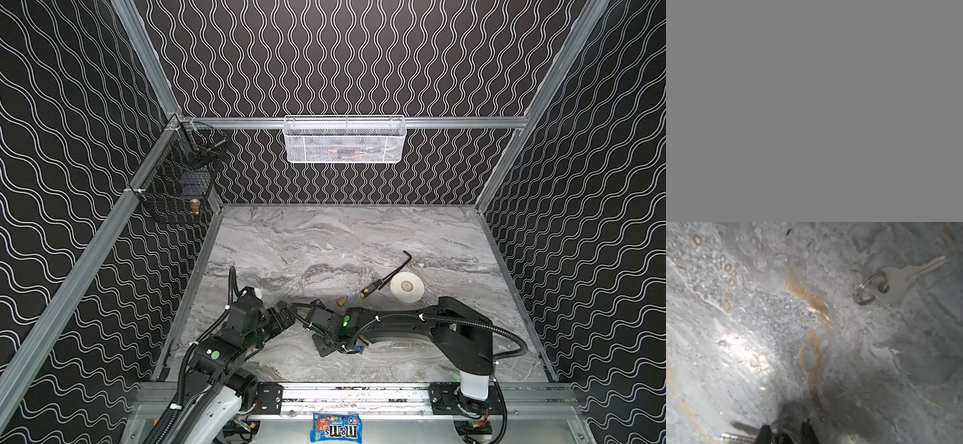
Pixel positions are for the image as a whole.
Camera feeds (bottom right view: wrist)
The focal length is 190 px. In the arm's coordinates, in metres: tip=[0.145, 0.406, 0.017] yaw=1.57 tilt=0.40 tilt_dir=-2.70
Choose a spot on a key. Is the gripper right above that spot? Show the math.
Key: pixel (736, 438)
Spot straight below the gripper: (787, 422)
Error right in the picture ≈ -0.029 m
Error up in the picture ≈ -0.012 m
Picture right, in the arm's axes = (cos(yaw), sin(yaw)) = (cos(1.57), sin(1.57)) = (0.001, 1.000)
Picture up, in the arm's axes = (-sin(yaw), cos(yaw)) = (-1.000, 0.001)
Move = error right * picture right + error up * picture up = -0.029 * (0.001, 1.000) + (-0.012) * (-1.000, 0.001) = (0.012, -0.029) m
Target = tip + move = (0.145, 0.406) + (0.012, -0.029) = (0.157, 0.377) m
Distance to move = sqrt(0.012^2 + (-0.029)^2) = 0.031 m
Lined up (within 0.02 m)? 0.031 >= 0.02, so no
